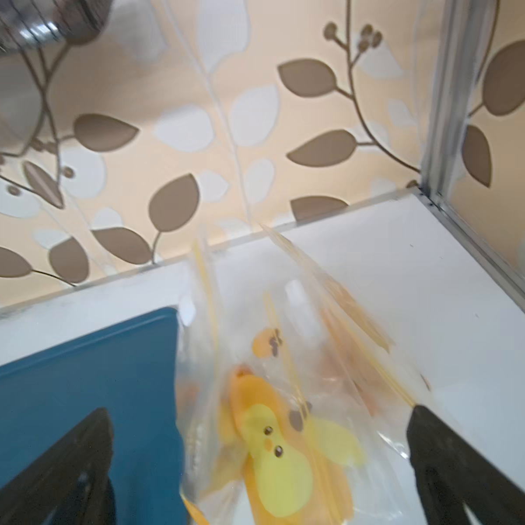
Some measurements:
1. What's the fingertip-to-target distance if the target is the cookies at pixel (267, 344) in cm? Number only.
26.7
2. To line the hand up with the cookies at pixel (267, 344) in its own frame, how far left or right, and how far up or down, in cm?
1.2 right, 15.9 down
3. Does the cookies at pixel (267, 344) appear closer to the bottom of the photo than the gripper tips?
no
